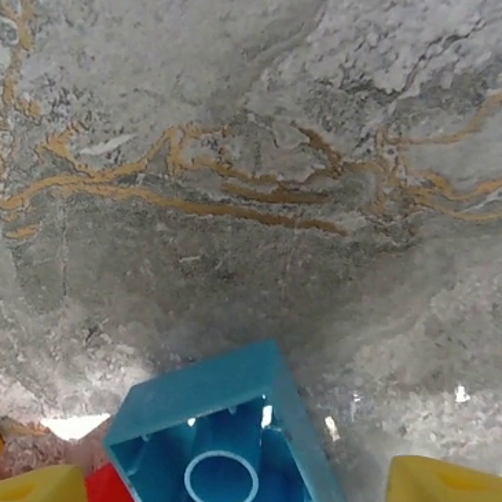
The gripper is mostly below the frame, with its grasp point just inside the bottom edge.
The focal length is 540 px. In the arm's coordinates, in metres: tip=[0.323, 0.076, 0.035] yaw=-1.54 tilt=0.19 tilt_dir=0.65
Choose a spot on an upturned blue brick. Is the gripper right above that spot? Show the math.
Upturned blue brick: at (201, 432)
Spot straight below the gripper: (236, 484)
Gap right in the picture ≈ -0.007 m
Gap up in the picture ≈ 0.007 m
Picture right, in the arm's axes = (cos(yaw), sin(yaw)) = (cos(-1.54), sin(-1.54)) = (0.031, -1.000)
Picture up, in the arm's axes = (-sin(yaw), cos(yaw)) = (1.000, 0.031)
Move = gap right × picture right + gap up × picture up = -0.007 × (0.031, -1.000) + 0.007 × (1.000, 0.031) = (0.007, 0.007) m
Target = tip + move = (0.323, 0.076) + (0.007, 0.007) = (0.330, 0.083) m
Distance to move = √(0.007² + 0.007²) = 0.010 m
Lined up (within 0.02 m)? 0.010 < 0.02, so yes
